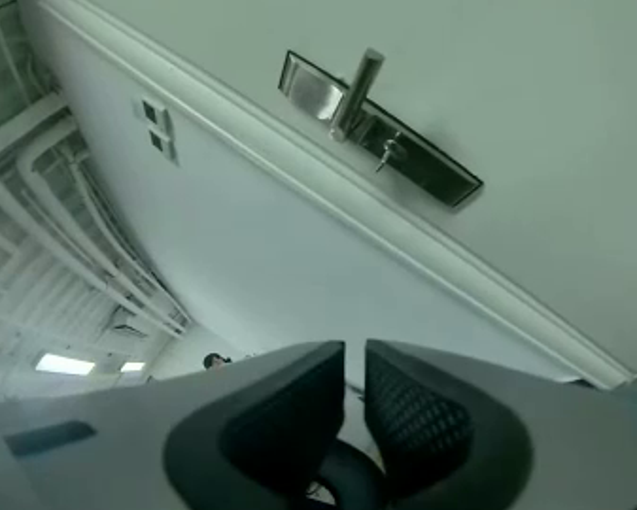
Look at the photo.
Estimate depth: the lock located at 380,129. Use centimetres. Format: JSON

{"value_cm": 35.4}

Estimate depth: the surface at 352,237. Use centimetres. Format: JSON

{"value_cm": 60.3}

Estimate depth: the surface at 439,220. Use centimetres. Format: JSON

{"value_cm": 44.6}

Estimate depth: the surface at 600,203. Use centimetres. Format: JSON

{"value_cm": 27.1}

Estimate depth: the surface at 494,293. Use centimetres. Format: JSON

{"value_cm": 50.5}

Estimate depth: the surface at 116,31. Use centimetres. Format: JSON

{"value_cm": 45.3}

